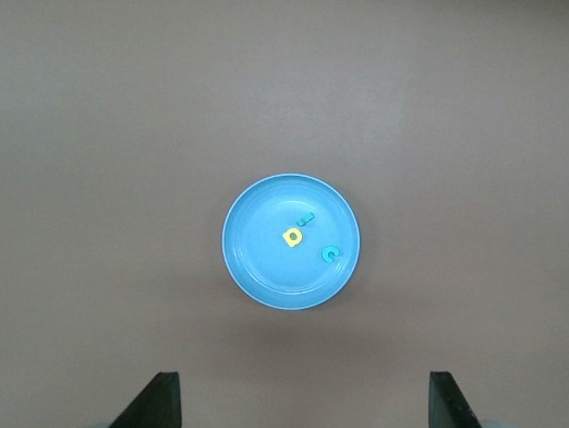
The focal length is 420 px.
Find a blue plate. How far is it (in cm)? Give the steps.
Location: (291, 238)
Opposite edges: (222, 241), (359, 241)
Apparent span = 359 - 222 = 137 px
Actual span ≈ 19.7 cm
Depth = focal length · actual span / apparent span = 420 · 19.7 / 137 = 60.4 cm
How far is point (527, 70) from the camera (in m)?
0.617
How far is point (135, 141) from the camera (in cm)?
61.4
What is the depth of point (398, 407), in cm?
66.0
